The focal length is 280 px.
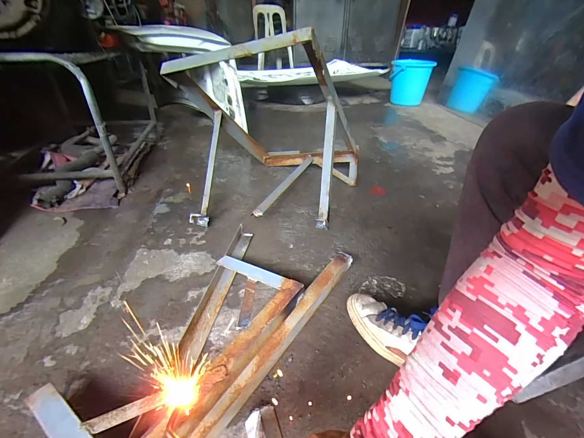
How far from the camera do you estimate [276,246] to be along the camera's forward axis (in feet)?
2.944

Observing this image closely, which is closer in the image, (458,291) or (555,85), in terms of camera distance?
(458,291)

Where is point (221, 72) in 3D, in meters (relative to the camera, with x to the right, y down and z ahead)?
(-0.390, -0.811, 1.565)

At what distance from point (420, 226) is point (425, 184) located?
329 mm

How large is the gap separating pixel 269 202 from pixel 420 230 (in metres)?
0.520

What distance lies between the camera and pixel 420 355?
25.3 centimetres

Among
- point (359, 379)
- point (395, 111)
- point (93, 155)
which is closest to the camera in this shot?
point (359, 379)

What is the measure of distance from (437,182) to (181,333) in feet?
3.811

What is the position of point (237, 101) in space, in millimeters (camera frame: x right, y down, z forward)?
(-293, -637, 1529)

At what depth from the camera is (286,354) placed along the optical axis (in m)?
0.588

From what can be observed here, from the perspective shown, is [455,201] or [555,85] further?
[555,85]

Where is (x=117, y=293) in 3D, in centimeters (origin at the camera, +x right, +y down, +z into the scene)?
(-45.6, 19.4, 74.0)

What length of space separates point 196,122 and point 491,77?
2.180 metres

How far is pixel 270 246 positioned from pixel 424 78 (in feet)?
6.527

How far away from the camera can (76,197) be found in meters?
1.170

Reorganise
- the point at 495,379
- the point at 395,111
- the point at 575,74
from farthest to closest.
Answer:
the point at 395,111
the point at 575,74
the point at 495,379

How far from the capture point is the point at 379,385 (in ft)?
1.769

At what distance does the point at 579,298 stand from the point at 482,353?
8.1 cm

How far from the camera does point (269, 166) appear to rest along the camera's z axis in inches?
56.37

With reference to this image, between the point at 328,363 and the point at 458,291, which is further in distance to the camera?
the point at 328,363

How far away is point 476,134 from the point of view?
1763 millimetres

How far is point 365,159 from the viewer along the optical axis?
144.3cm

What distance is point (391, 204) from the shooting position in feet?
3.635
